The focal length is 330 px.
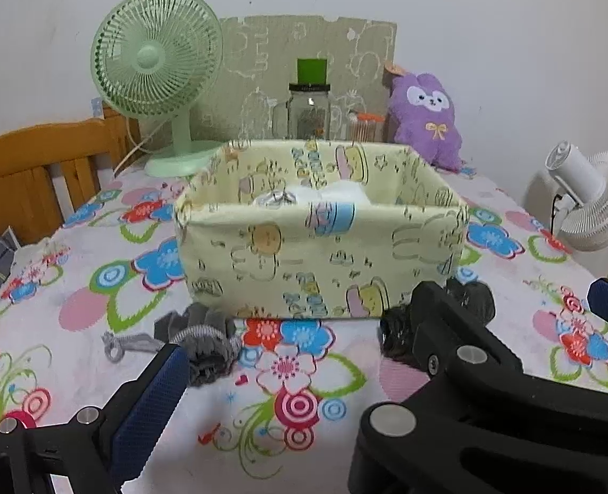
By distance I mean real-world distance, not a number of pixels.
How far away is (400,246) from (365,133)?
0.45 m

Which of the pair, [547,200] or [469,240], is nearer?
[469,240]

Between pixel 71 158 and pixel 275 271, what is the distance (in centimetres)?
71.8

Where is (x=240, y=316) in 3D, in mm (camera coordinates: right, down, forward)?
(-48, 52, 240)

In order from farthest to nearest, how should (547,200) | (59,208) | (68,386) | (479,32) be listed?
(547,200)
(59,208)
(479,32)
(68,386)

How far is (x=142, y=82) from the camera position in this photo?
394 millimetres

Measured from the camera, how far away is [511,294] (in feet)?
0.87

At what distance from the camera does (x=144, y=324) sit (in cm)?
24.0

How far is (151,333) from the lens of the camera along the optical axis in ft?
0.76

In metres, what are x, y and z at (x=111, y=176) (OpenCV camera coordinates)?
(-0.469, -0.173, 0.686)

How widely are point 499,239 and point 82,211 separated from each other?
0.59 meters

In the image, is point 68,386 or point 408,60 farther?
point 408,60

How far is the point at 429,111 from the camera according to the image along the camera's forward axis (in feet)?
1.78

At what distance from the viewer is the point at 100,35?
34.7cm

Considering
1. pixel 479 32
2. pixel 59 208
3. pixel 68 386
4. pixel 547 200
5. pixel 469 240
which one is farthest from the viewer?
pixel 547 200

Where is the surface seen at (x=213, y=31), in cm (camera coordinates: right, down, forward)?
(-13.4, -31.3, 38.8)

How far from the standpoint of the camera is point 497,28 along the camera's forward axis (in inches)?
20.90

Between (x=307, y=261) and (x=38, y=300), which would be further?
(x=38, y=300)

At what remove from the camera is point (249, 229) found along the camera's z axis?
0.19 meters

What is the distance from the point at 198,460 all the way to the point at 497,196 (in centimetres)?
53.7

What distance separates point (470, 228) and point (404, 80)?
0.37 meters

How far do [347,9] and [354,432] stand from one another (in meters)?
0.70

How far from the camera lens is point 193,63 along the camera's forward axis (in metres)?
0.40
